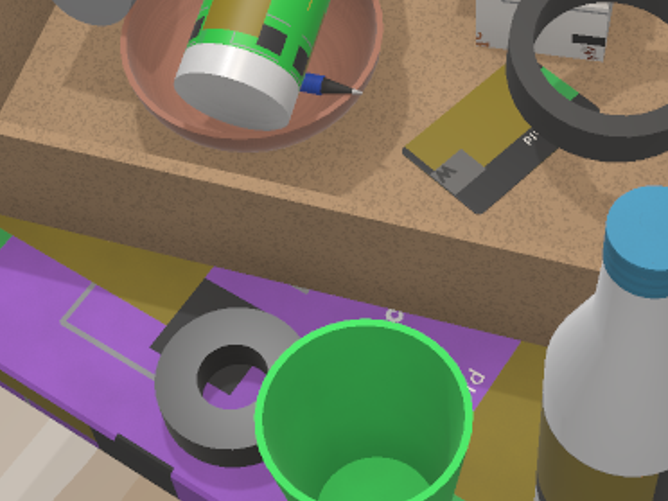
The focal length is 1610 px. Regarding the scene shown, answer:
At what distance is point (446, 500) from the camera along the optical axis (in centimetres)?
61.6

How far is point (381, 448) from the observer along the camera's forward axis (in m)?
0.693

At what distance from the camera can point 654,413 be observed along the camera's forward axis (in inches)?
21.17

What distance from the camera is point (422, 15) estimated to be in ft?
2.713

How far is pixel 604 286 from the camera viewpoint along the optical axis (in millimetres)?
507

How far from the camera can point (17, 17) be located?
31.81 inches

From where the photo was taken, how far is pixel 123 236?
763 mm

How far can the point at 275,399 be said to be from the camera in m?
0.623

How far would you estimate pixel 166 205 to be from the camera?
2.378ft

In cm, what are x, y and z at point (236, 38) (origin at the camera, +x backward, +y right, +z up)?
(-70.9, -4.3, 9.4)

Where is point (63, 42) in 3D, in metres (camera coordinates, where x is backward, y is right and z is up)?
(-0.835, -0.141, 0.109)

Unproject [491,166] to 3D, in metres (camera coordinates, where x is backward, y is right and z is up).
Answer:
(-0.774, 0.076, 0.041)
